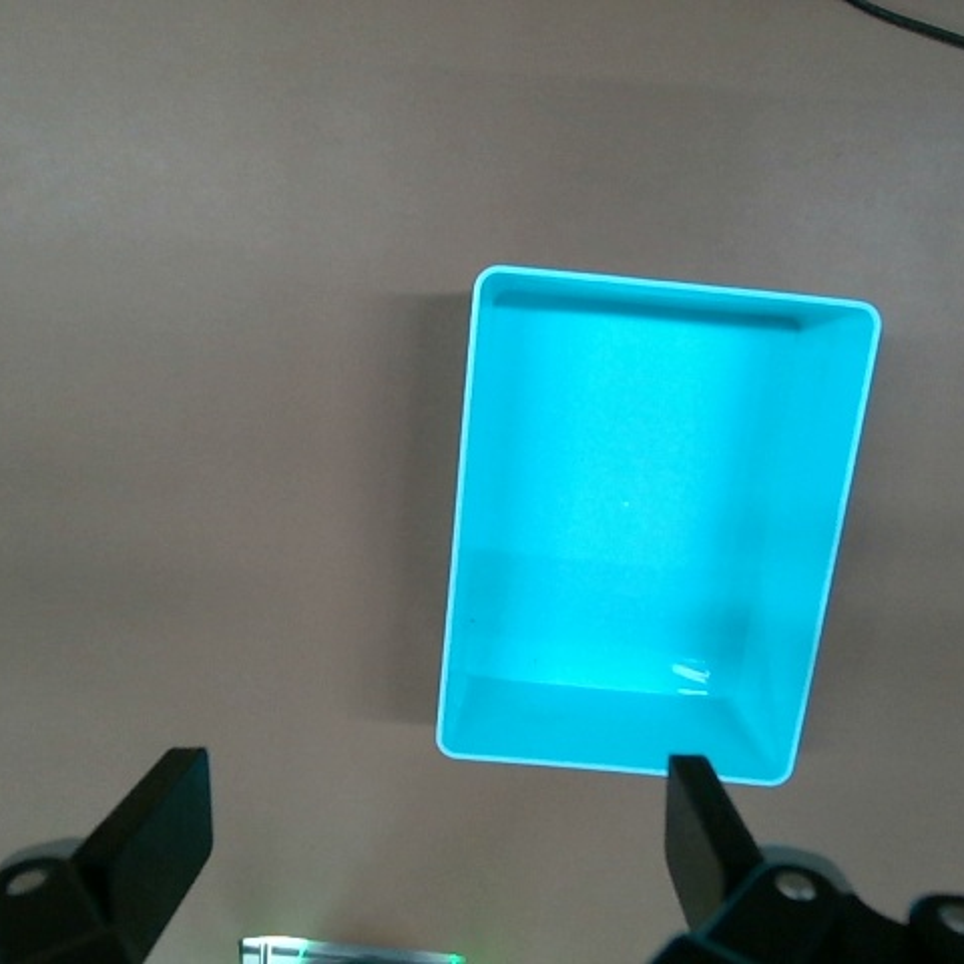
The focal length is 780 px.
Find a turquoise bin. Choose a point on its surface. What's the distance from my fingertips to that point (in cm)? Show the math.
Where the fingertips would meet: at (445, 768), depth: about 16.4 cm
Turquoise bin: at (659, 432), depth: about 54.1 cm
Forward = object depth - fingertip depth = 54.1 - 16.4 = 37.7 cm
Right of the fingertips: about 12.4 cm
Down from the fingertips: about -9.6 cm
Straight-line distance = sqrt(forward^2 + right^2 + down^2) = sqrt(37.7^2 + 12.4^2 + (-9.6)^2) = 40.8 cm
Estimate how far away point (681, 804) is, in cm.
13.4
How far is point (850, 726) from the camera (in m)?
0.582
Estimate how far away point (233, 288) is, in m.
0.521
